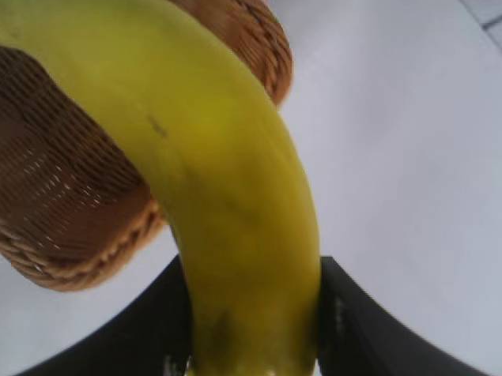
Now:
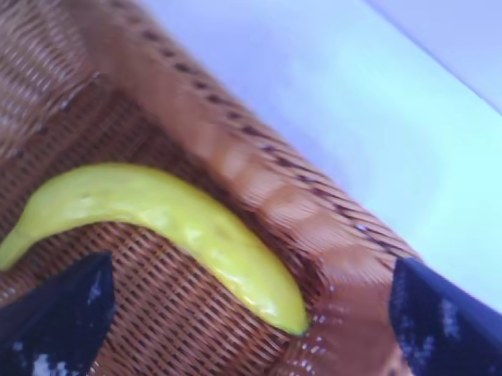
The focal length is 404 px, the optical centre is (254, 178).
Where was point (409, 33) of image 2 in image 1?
out of view
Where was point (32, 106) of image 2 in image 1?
out of view
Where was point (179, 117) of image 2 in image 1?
out of view
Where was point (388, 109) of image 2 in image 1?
out of view
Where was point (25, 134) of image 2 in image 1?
out of view
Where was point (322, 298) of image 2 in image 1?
hidden
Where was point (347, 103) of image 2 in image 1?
out of view
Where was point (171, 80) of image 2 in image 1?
out of view
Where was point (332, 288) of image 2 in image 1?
hidden
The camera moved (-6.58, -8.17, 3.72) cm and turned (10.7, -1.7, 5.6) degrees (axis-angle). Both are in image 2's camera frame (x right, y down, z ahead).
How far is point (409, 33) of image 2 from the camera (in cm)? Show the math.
Match in image 1: out of view, so can't triangulate
Depth: about 31.9 cm
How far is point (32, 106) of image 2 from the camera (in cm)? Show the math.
Match in image 1: out of view, so can't triangulate
Depth: about 26.2 cm
